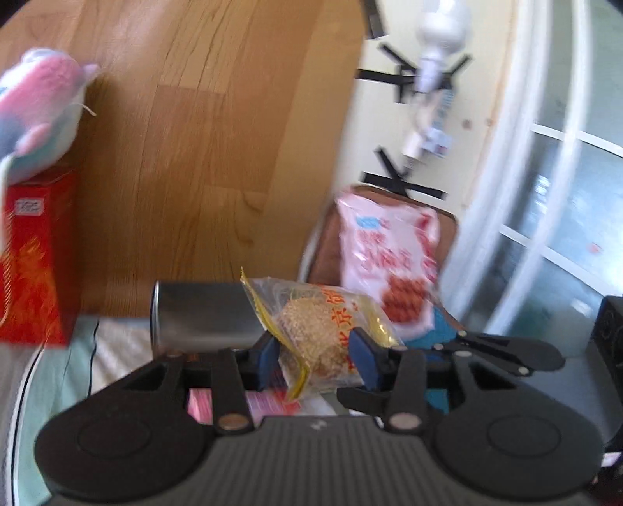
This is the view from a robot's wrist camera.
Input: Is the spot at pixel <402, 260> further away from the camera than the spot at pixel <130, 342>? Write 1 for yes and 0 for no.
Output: 1
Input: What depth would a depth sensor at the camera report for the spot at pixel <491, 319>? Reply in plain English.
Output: I'd estimate 0.613 meters.
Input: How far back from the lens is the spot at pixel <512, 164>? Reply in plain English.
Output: 0.550 meters.
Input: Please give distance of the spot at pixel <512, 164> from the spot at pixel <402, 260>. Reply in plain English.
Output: Somewhere around 0.422 meters.
